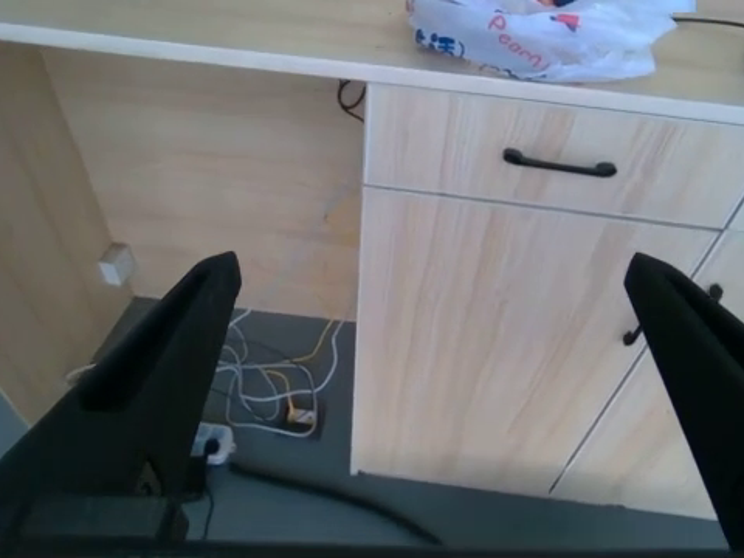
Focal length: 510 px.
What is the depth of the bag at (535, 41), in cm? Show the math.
True size: about 23.4 cm
Edge pixels: (416, 41), (654, 41)
Apparent size = 654 - 416 = 238 px
Depth = focal length * true size / apparent size = 510 * 23.4 / 238 = 50.1 cm
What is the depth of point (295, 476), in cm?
115.5
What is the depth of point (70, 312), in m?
1.195
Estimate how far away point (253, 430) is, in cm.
122.1
